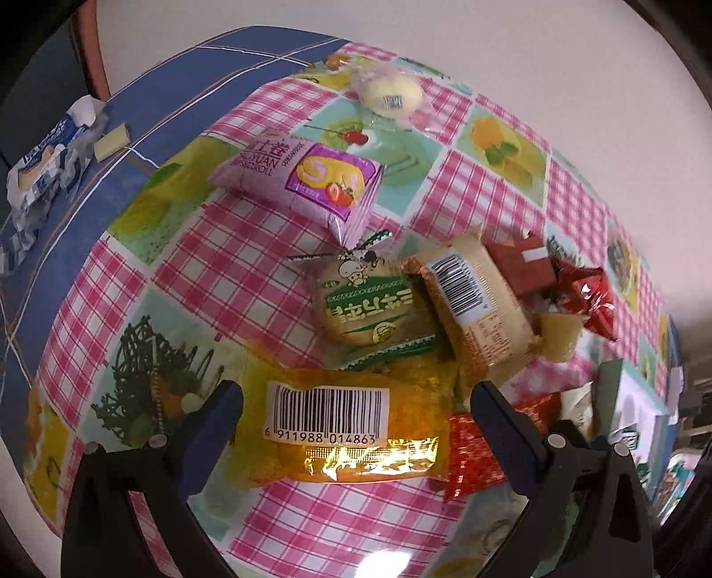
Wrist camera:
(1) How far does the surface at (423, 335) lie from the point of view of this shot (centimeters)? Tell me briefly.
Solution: Depth: 14.8 cm.
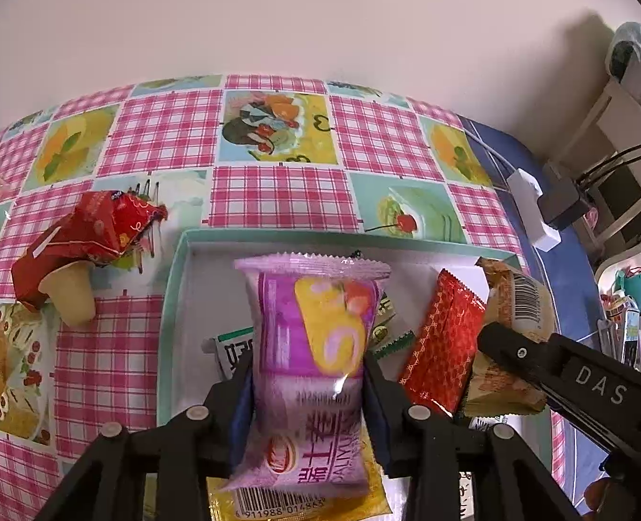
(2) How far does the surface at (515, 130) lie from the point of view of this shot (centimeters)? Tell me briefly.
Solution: Depth: 44.2 cm.
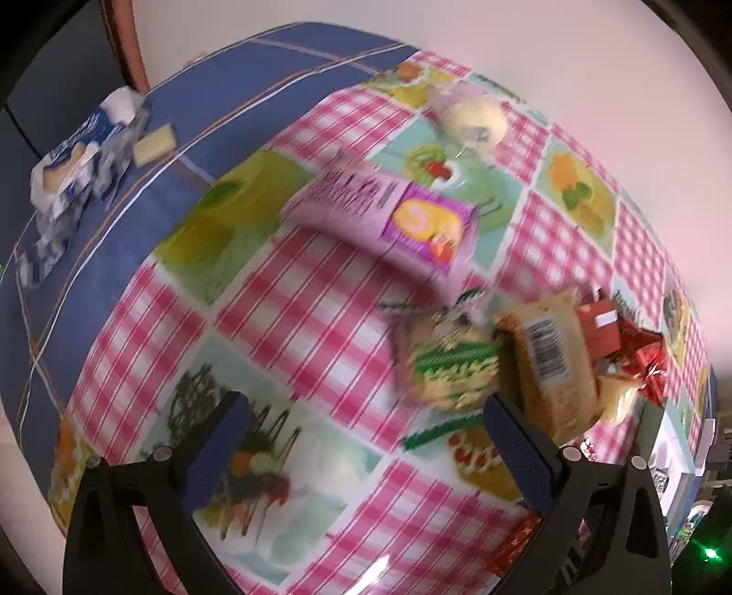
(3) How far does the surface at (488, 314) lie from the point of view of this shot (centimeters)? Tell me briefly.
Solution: Depth: 16.7 cm.
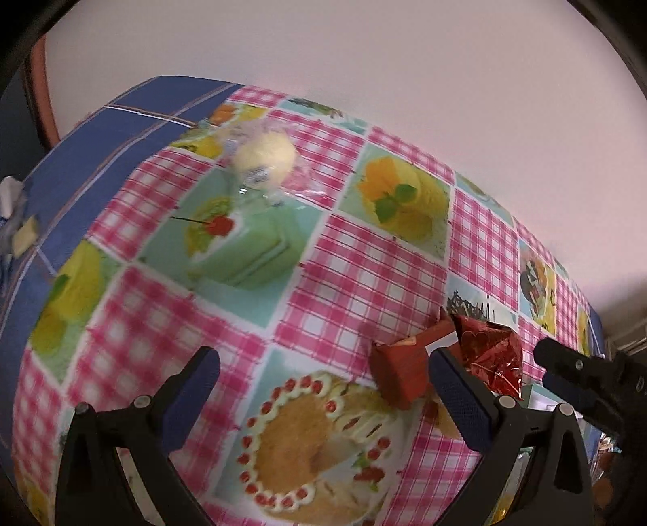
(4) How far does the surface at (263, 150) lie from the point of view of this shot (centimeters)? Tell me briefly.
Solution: Depth: 17.6 cm.
